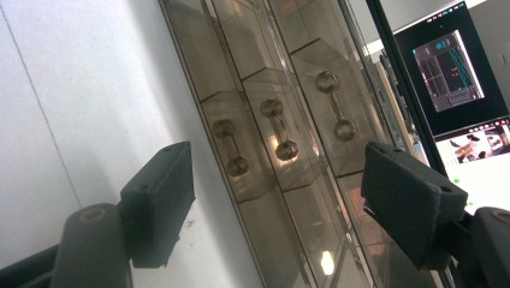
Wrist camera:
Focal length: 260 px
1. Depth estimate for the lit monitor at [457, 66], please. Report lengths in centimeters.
130.5 centimeters
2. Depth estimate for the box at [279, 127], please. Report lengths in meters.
0.148 meters
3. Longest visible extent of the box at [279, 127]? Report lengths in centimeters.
6.9 centimeters
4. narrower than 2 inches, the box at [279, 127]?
Yes
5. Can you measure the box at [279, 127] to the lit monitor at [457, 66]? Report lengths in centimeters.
158.0 centimeters
